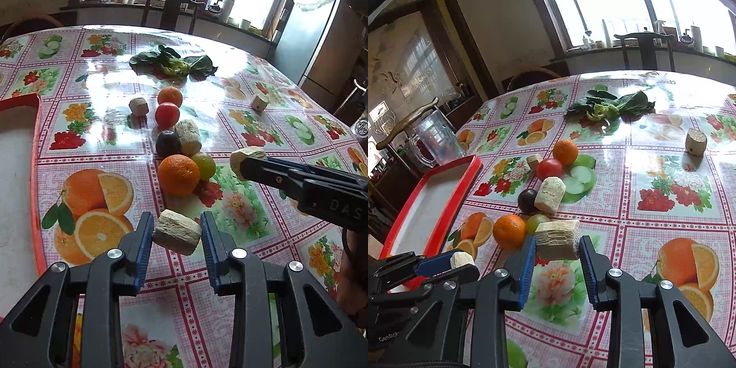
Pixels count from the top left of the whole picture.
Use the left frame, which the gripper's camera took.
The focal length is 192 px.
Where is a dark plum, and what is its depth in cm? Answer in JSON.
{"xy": [167, 144], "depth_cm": 19.4}
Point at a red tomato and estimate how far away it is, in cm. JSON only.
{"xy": [166, 115], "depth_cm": 22.0}
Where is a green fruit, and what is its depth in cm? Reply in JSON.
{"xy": [205, 166], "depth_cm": 18.3}
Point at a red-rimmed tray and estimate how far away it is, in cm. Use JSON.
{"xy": [33, 150], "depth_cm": 13.2}
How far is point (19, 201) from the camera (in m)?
0.128
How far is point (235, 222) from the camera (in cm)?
17.0
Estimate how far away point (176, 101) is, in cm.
24.5
